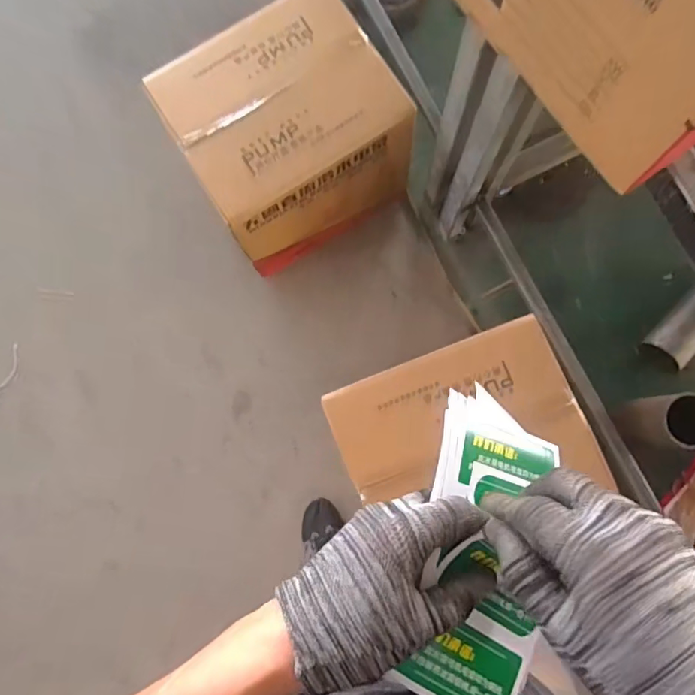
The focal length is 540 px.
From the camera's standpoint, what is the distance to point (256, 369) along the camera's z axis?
1348 mm

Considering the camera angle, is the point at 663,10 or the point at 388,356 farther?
the point at 388,356

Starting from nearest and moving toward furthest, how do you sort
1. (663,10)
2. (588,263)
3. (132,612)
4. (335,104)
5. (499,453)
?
(499,453) < (663,10) < (335,104) < (132,612) < (588,263)

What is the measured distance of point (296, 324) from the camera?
1347mm

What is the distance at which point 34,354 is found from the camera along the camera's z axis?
1.439 meters

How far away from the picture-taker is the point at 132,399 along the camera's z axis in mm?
1424

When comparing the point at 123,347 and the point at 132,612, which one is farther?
the point at 123,347

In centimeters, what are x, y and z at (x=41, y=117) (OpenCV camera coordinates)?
(-85.0, -63.6, 156.4)

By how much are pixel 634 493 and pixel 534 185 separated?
78.1 cm

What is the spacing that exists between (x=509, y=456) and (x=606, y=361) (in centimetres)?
118.0

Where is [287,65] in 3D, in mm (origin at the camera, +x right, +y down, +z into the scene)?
(-120, -569, 1133)

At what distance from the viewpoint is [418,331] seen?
1.394 meters

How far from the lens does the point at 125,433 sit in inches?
55.87

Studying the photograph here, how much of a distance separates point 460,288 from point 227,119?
26.75 inches

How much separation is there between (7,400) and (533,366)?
131.8 cm

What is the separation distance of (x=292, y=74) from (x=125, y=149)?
67.2cm

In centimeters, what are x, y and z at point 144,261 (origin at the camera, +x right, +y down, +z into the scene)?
(-55.2, -23.1, 150.3)

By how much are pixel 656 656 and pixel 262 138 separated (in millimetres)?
1071

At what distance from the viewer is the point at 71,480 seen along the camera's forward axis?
141.6 centimetres

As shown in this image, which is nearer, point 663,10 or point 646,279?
point 663,10

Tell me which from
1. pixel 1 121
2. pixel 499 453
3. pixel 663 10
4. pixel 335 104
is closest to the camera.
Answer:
pixel 499 453

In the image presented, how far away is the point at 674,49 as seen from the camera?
45.0 cm

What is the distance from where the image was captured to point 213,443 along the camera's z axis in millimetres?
1341
